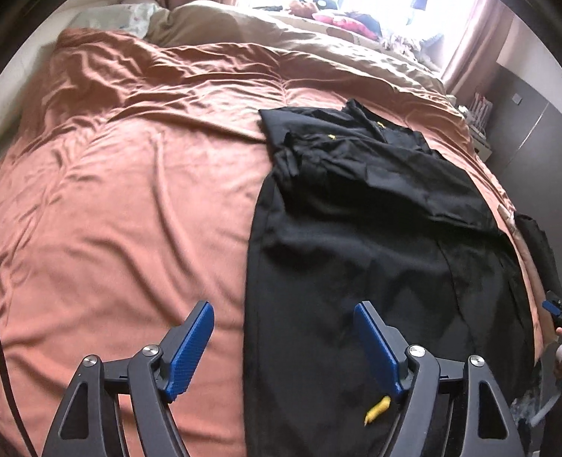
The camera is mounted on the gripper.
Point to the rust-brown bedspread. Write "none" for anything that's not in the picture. (131, 207)
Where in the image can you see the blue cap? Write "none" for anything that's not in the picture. none
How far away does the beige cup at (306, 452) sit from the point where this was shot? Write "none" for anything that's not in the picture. none
